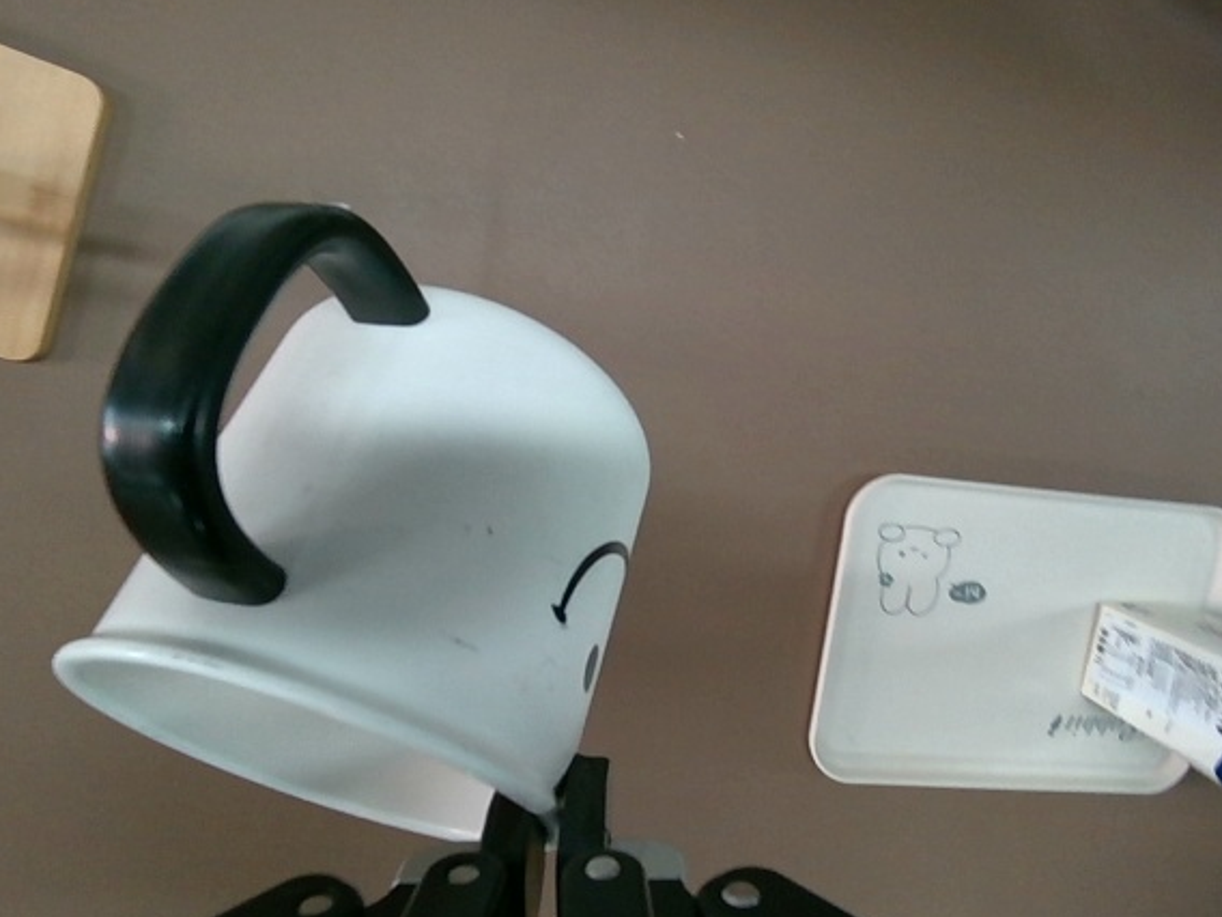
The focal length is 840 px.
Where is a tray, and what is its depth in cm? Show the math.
Pixel: (990, 676)
Endpoints: (1010, 787), (1041, 490)
Apparent span = √((1041 - 1010)² + (787 - 490)²) = 299 px
Actual span ≈ 21.9 cm
Depth = focal length × actual span / apparent span = 840 × 21.9 / 299 = 61.5 cm
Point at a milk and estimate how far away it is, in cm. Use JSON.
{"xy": [1208, 698], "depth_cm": 50.5}
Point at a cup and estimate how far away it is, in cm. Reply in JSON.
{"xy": [409, 526], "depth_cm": 13.0}
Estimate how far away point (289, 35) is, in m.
0.462
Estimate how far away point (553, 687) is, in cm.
14.2
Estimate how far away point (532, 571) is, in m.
0.141
